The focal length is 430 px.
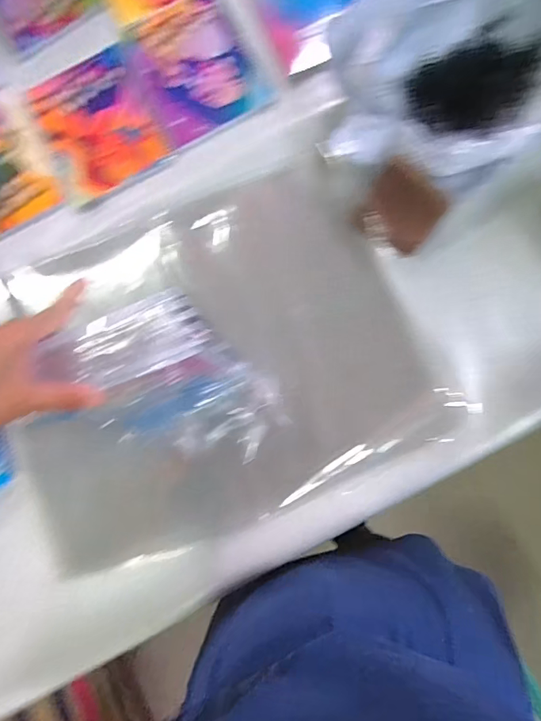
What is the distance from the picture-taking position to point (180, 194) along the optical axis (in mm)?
563

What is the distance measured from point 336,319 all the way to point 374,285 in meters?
0.06

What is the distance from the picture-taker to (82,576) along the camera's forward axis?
0.50 metres

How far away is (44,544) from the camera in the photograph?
507 millimetres

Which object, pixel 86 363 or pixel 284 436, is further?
pixel 284 436

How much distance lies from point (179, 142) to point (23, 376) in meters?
0.41

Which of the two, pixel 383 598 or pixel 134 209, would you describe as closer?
pixel 383 598

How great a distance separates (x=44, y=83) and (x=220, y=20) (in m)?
0.26

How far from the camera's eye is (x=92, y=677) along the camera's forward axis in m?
0.94

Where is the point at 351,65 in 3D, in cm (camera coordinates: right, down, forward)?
(9.2, -33.5, 48.5)

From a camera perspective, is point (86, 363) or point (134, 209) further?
point (134, 209)

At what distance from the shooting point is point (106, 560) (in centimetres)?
49.7

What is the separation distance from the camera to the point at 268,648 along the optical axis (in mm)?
328

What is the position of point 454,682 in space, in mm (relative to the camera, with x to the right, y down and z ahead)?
(104, 182, 241)

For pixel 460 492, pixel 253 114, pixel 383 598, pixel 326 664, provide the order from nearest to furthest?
pixel 326 664
pixel 383 598
pixel 253 114
pixel 460 492

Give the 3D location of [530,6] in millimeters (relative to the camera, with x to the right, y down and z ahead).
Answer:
(306, -417, 504)

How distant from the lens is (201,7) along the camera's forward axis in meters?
0.59

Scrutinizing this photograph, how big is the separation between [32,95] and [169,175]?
8.88 inches

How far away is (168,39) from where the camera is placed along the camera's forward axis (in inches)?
23.21

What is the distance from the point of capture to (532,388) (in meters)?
0.49

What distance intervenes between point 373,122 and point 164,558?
0.56m

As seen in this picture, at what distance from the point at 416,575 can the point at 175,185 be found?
53.6 centimetres

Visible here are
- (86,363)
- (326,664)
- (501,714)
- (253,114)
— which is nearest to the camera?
(501,714)
